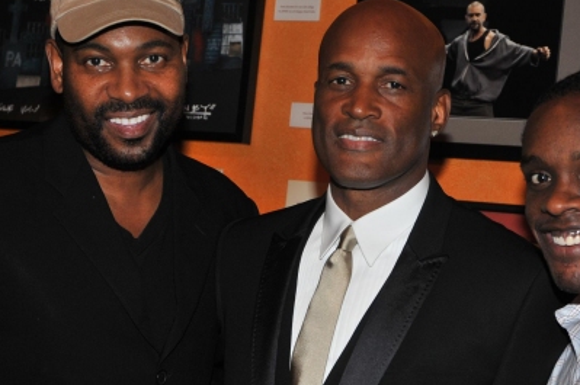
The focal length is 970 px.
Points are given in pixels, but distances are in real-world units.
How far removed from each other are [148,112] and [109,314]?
451mm

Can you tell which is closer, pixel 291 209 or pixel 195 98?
pixel 291 209

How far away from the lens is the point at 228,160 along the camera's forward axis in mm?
3253

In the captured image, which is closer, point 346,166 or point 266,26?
point 346,166

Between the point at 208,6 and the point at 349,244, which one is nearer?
the point at 349,244

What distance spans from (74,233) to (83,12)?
1.58 ft

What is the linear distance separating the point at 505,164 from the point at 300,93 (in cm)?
72

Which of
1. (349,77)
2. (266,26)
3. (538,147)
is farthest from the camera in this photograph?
(266,26)

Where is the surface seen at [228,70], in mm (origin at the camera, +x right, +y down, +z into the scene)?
(-202, -404, 3214)

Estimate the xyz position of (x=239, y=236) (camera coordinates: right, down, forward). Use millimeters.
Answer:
(-117, 101, 2236)

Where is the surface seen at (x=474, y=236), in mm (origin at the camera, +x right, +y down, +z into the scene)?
(382, 90, 1995)

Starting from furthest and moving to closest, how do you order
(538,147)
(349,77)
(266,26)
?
(266,26), (349,77), (538,147)

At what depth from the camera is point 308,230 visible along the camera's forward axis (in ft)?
6.99

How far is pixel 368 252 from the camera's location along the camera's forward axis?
1993 millimetres

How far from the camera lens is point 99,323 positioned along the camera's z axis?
204 centimetres

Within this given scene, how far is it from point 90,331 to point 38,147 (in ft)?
1.48

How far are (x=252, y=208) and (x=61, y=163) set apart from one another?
2.01ft

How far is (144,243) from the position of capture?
7.19ft

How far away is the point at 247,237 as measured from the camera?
2211mm

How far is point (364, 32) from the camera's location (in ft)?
6.71

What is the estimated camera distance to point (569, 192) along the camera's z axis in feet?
5.47

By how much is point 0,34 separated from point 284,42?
3.62 ft

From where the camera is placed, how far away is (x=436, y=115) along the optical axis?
6.89ft
